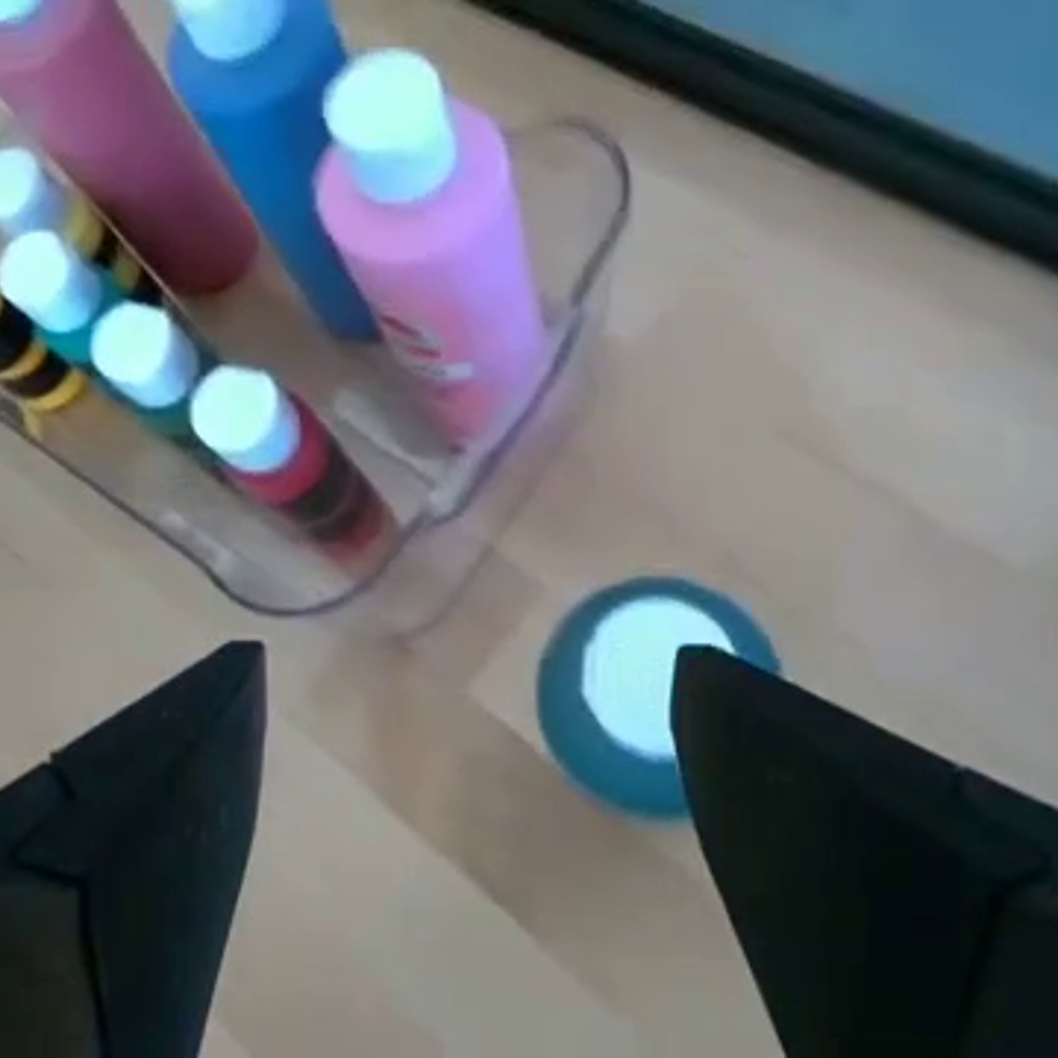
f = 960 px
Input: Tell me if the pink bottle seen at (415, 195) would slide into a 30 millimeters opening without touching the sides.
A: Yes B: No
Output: B
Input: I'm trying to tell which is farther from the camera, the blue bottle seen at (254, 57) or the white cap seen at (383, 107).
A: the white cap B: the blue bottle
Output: B
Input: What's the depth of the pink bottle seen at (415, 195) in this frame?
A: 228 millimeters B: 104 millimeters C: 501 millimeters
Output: A
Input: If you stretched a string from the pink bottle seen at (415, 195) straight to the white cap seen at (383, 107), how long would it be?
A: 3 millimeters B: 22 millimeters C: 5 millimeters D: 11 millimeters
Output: B
